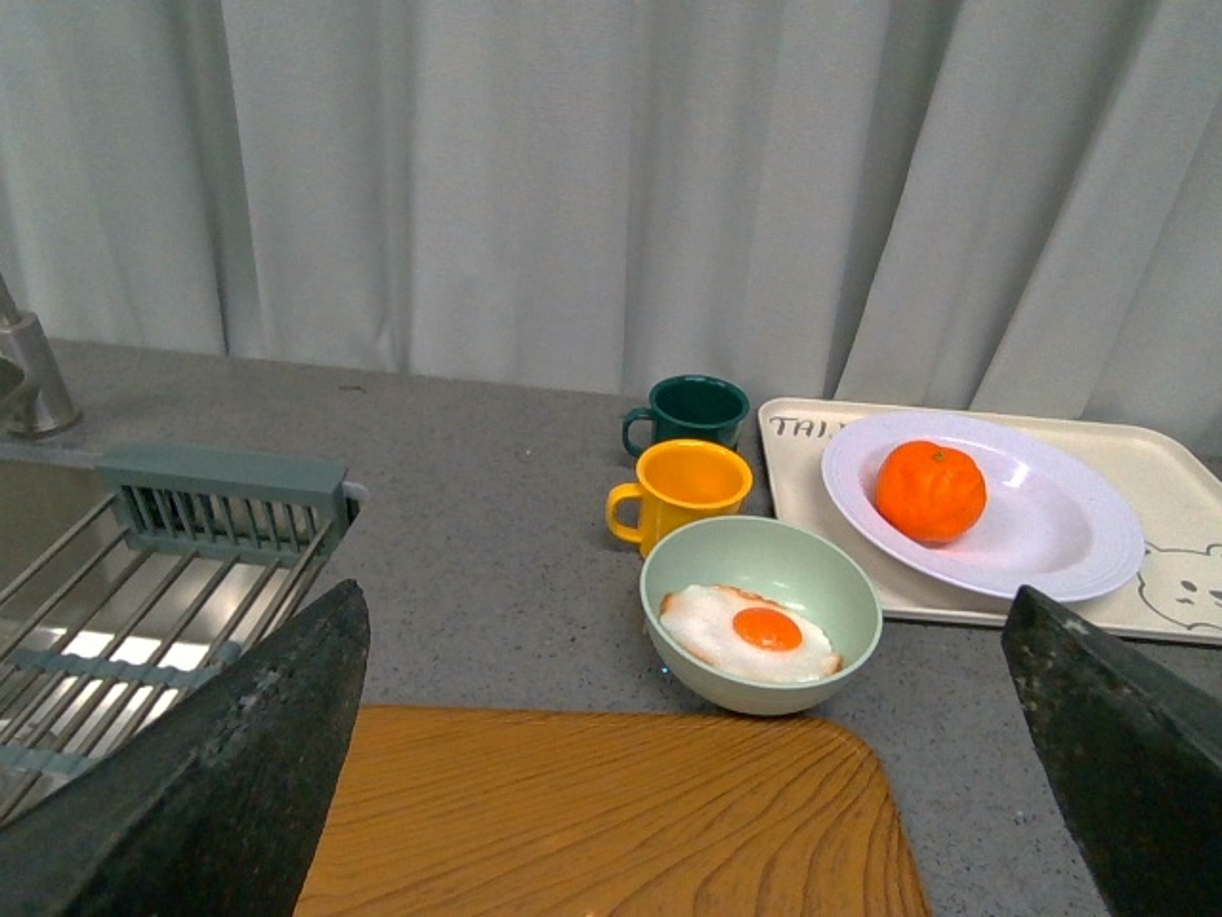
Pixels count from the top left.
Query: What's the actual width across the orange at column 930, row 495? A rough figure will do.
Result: I'd estimate 73 mm.
